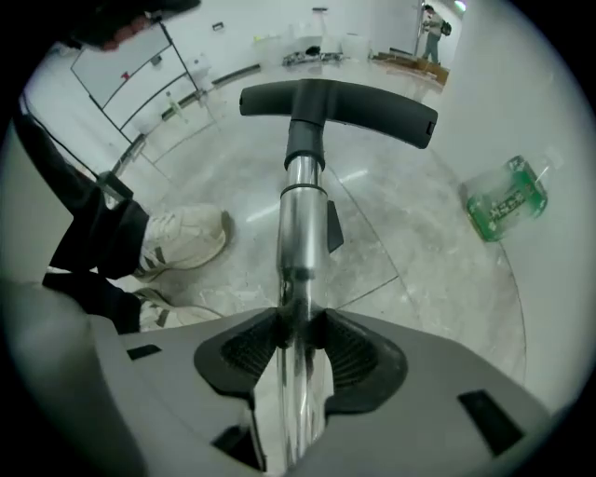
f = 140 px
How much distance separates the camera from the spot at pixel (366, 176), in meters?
~0.234 m
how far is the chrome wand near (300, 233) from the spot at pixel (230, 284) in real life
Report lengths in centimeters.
~16.4 cm
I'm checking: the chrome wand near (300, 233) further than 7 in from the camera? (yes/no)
no
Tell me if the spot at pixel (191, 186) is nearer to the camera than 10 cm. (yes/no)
no
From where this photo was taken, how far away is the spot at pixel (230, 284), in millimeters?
~197 mm
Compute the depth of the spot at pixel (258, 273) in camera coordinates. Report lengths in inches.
~7.8 in
